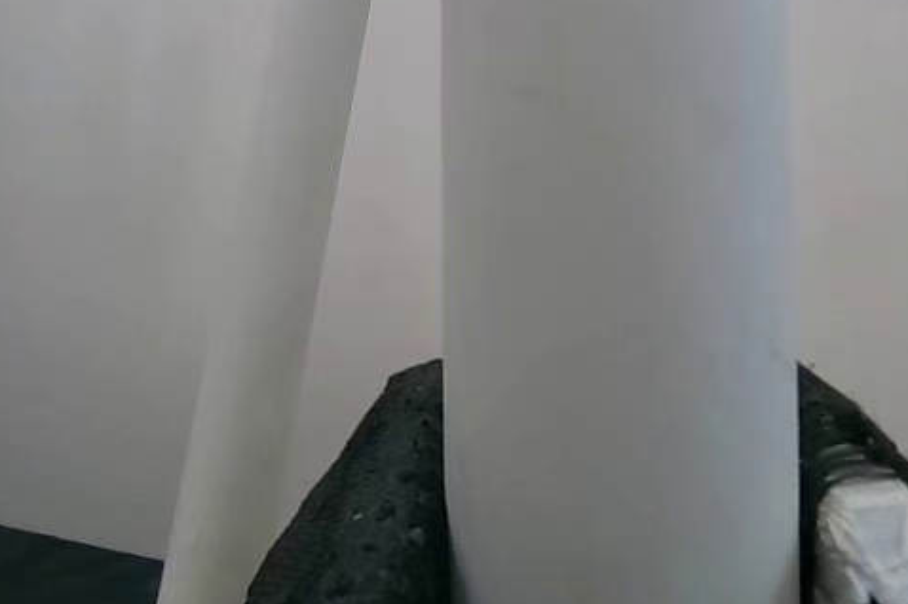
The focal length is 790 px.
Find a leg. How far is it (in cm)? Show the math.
Pixel: (618, 325)
Edges: (444, 311), (786, 303)
Size in the image = √((786 - 444)² + (311 - 303)²) = 342 px
True size ≈ 2.8 cm
Depth = focal length · true size / size in the image = 790 · 2.8 / 342 = 6.5 cm
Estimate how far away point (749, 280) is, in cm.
6.2
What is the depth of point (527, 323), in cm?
6.1
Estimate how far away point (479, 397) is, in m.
0.06
